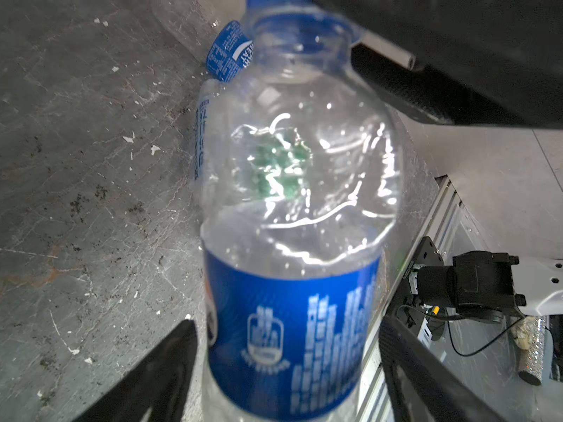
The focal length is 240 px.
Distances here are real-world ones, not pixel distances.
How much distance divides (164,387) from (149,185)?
0.215 m

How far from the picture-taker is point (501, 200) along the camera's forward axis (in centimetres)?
54.5

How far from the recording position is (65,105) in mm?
227

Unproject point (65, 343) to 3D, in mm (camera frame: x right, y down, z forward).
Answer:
(-171, 98, 200)

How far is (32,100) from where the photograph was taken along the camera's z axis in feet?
0.708

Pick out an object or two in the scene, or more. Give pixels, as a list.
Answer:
- blue label (291, 321)

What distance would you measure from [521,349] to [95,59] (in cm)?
95.5

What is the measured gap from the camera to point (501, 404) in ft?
1.617

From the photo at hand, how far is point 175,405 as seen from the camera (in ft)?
0.277

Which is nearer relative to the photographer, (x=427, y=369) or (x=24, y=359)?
(x=427, y=369)

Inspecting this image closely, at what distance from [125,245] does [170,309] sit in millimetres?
72

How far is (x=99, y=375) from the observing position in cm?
20.6

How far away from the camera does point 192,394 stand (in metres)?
0.235

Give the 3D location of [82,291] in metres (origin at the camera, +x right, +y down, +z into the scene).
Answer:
(-0.168, 0.063, 0.210)

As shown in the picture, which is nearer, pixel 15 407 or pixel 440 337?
pixel 15 407

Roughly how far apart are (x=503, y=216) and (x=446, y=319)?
0.337 m

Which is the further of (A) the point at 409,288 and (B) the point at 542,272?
(A) the point at 409,288

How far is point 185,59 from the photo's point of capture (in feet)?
0.969
